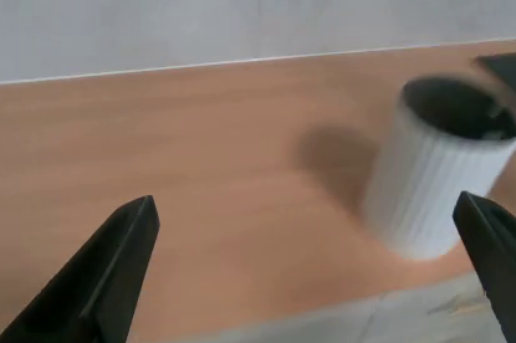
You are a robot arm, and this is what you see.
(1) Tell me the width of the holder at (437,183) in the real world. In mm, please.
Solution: 127 mm
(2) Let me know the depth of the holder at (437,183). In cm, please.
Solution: 44.0 cm
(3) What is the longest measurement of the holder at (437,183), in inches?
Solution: 8.9 in
